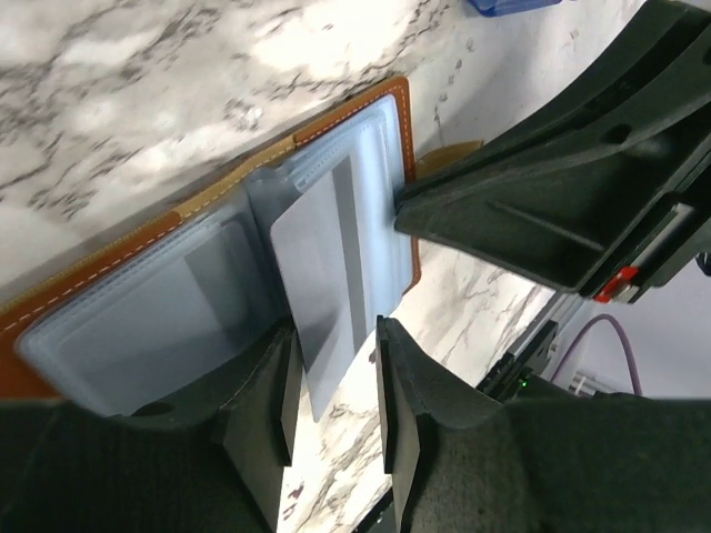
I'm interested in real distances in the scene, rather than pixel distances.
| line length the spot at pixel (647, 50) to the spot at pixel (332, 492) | 0.256 m. |
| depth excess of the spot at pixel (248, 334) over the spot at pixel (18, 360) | 0.047 m. |
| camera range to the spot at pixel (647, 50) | 0.151 m. |
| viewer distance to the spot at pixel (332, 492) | 0.250 m. |
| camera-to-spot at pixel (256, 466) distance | 0.091 m. |
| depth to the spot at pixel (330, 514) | 0.258 m. |
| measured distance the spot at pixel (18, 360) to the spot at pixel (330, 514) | 0.211 m. |
